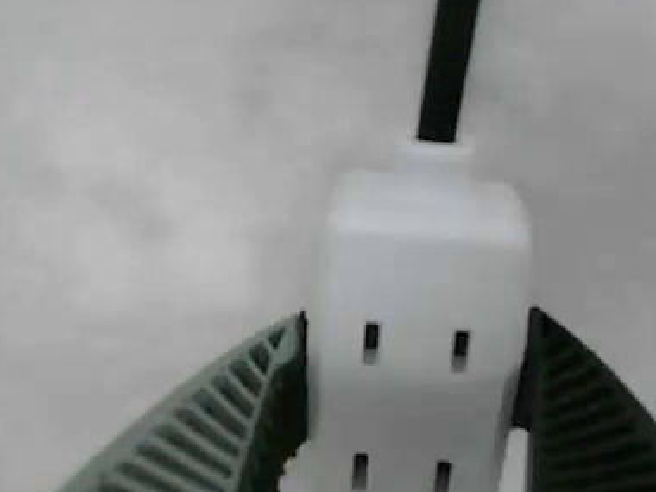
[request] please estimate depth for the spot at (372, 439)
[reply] Approximately 115 millimeters
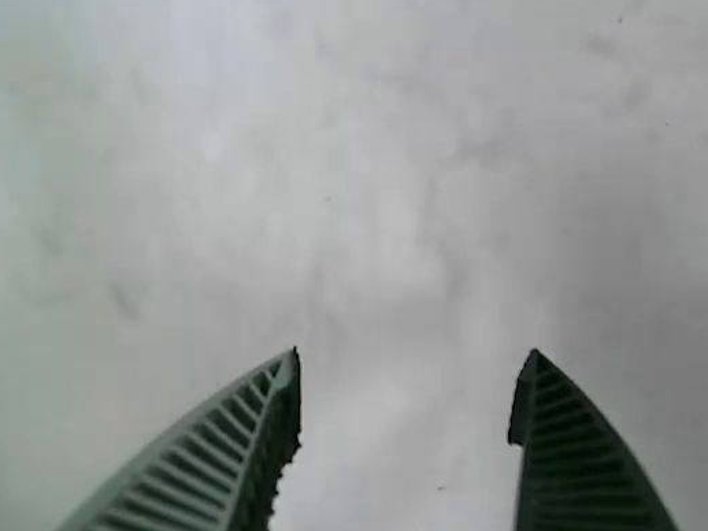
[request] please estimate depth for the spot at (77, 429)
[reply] Approximately 152 millimeters
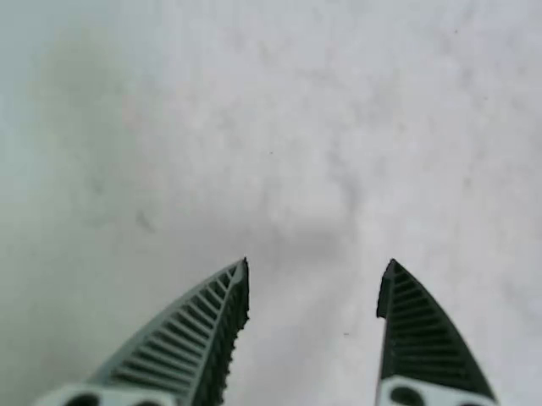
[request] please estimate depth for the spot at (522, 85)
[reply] Approximately 124 millimeters
